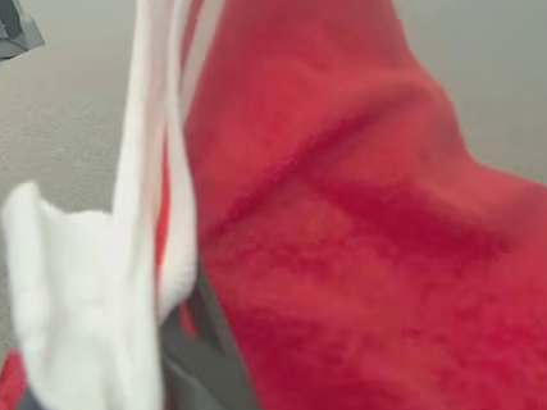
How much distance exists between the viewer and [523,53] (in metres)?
0.395

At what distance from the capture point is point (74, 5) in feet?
3.360

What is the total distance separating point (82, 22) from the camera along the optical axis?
103.5 centimetres

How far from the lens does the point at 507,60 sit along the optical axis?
0.389 m
